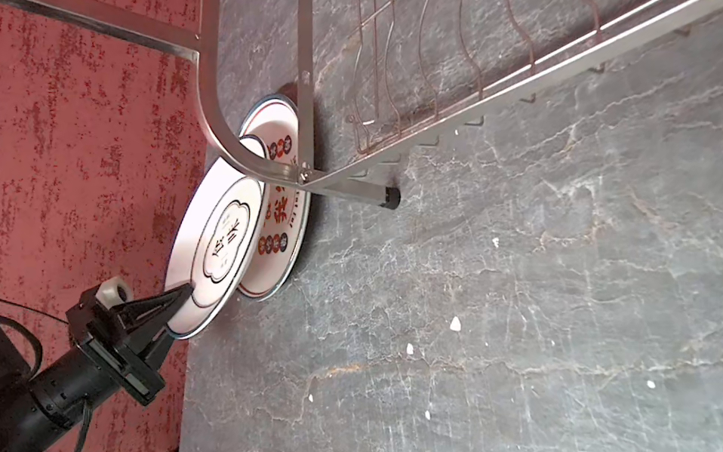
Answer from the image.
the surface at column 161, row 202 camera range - 0.771 m.
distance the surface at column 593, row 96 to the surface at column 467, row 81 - 0.097 m.
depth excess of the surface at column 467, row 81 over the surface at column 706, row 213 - 0.127 m.
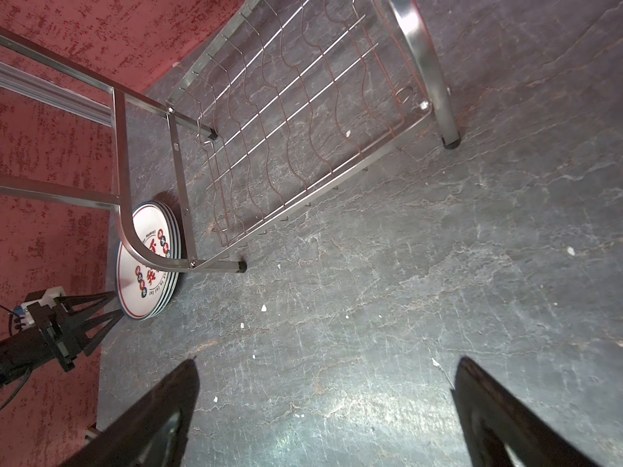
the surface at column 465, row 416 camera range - 0.088 m.
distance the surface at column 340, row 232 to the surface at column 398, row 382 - 0.157 m.
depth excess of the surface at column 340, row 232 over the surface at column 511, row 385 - 0.100 m.
